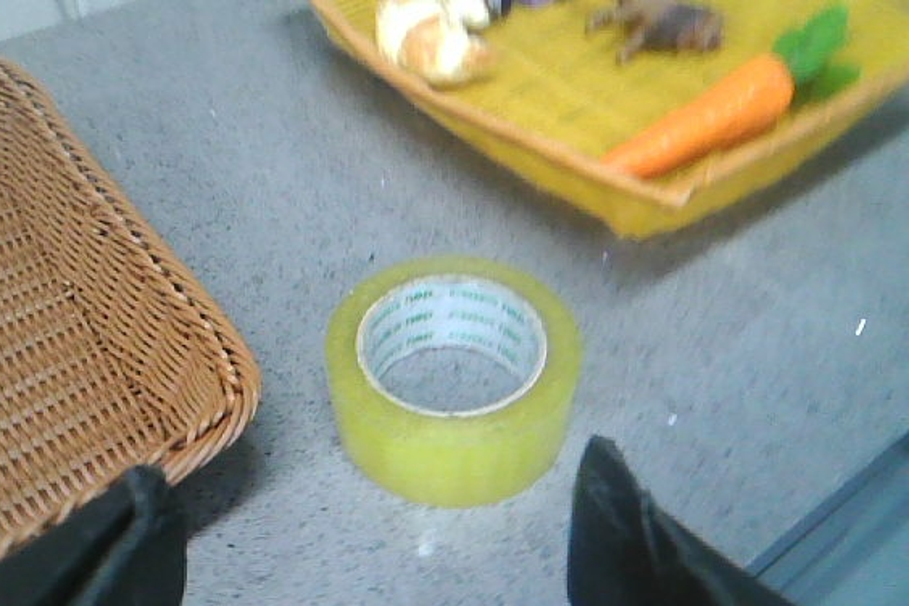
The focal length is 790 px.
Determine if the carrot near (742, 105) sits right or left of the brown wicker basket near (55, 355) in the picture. right
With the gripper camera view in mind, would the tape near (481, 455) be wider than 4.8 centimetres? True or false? true
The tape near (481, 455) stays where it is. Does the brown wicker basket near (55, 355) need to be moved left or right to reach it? right
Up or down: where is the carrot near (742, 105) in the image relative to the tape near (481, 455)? up
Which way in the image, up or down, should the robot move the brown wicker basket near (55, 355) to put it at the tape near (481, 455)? down
